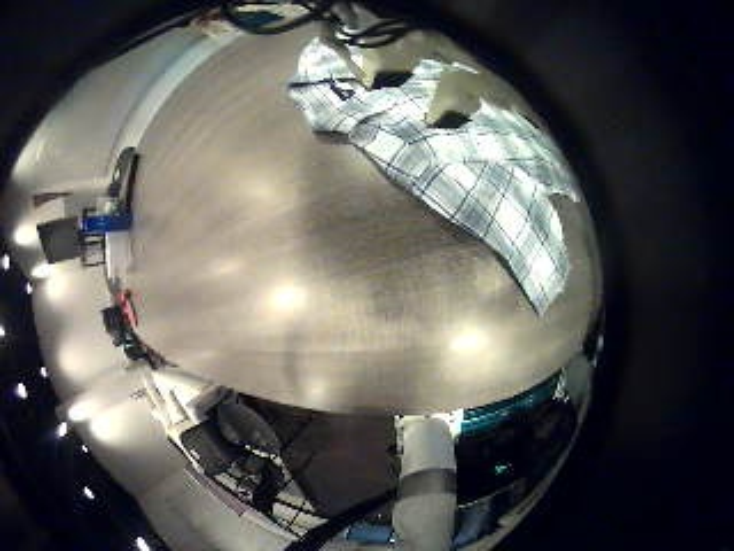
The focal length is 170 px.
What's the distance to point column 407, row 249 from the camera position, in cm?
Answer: Around 14.2 centimetres.
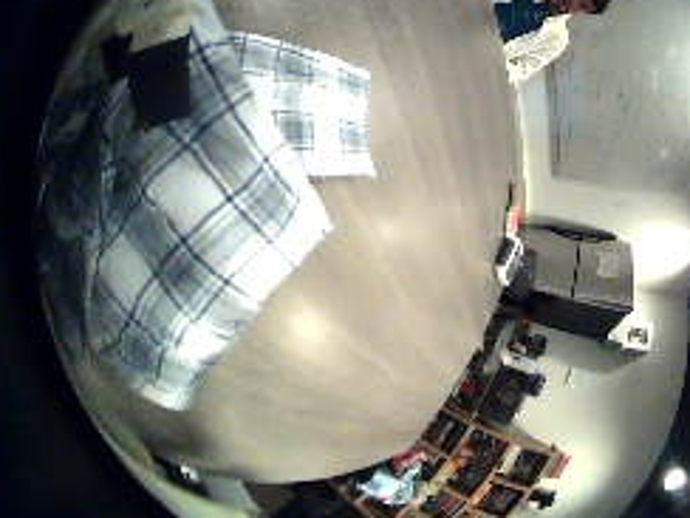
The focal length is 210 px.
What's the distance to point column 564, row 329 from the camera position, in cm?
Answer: Around 144.4 centimetres.
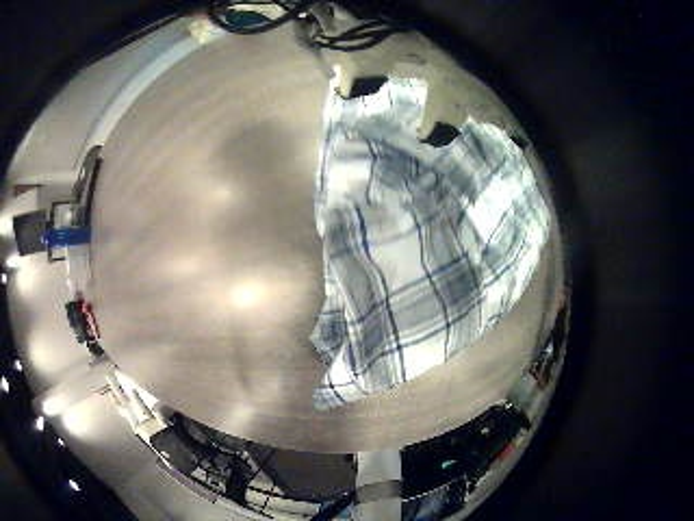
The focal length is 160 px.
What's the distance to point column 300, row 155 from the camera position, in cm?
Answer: Around 12.6 centimetres.
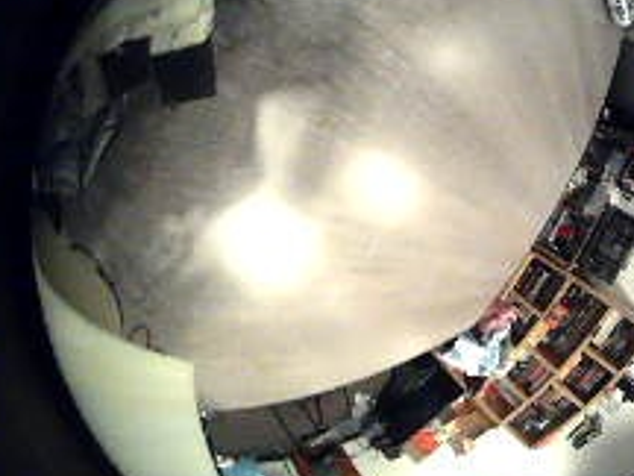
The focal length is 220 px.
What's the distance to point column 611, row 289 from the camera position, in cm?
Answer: Around 59.5 centimetres.
